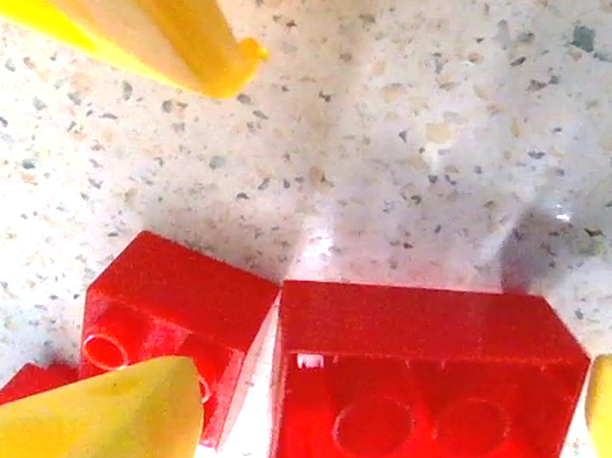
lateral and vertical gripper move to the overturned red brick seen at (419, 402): right: 4 millimetres, then down: 2 millimetres
